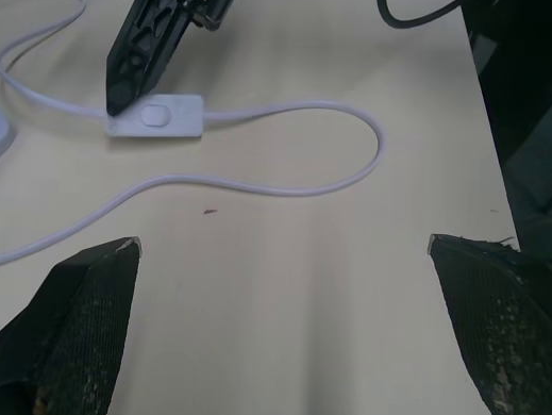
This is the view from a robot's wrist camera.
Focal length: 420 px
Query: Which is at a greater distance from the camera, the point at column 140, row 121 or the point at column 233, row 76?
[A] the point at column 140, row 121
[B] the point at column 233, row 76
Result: B
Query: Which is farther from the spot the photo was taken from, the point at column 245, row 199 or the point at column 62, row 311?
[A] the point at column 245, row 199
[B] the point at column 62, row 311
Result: A
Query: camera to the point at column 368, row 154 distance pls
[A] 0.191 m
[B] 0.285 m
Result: B
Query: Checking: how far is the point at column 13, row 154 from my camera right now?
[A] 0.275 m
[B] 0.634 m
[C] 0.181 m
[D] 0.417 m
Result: A
